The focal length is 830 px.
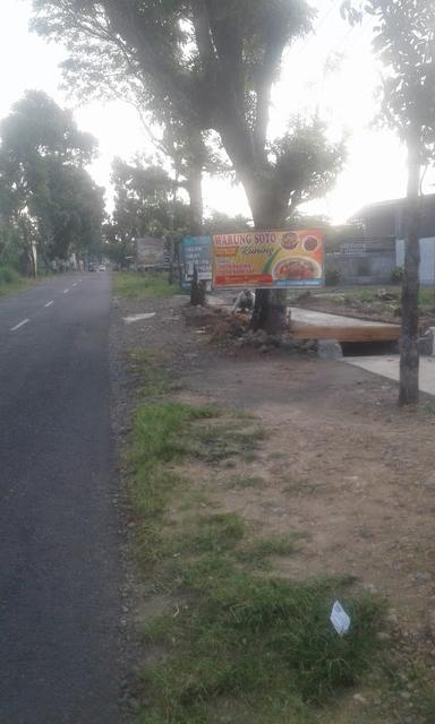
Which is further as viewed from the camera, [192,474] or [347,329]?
[347,329]

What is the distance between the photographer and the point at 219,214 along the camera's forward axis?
2794 centimetres

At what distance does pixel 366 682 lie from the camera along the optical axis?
369cm

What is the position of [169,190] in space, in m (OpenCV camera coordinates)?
(-2.16, -7.69, 37.38)

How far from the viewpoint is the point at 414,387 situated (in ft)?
30.5

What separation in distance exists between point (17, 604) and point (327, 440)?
401 centimetres

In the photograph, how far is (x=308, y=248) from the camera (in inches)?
659

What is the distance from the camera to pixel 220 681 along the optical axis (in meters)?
3.73

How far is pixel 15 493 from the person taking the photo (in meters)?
6.77

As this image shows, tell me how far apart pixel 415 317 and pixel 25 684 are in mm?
6610

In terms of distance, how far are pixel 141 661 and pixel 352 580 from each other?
131 cm

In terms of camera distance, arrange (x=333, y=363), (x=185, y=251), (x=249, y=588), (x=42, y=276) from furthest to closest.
(x=42, y=276) → (x=185, y=251) → (x=333, y=363) → (x=249, y=588)

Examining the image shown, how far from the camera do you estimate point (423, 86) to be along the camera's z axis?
324 inches

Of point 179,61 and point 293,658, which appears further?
point 179,61

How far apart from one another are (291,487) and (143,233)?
62.4 meters

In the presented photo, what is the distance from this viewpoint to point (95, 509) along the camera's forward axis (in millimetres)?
6332

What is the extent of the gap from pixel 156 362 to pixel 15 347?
4289 millimetres

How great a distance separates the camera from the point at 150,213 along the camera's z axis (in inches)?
1651

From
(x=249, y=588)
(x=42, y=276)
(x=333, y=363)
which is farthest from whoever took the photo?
(x=42, y=276)

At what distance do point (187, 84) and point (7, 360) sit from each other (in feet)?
20.9

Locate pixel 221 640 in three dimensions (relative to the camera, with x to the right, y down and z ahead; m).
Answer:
(0.02, 1.37, 4.09)

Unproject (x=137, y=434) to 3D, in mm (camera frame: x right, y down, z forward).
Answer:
(-823, 753, 8594)

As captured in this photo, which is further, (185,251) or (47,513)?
(185,251)
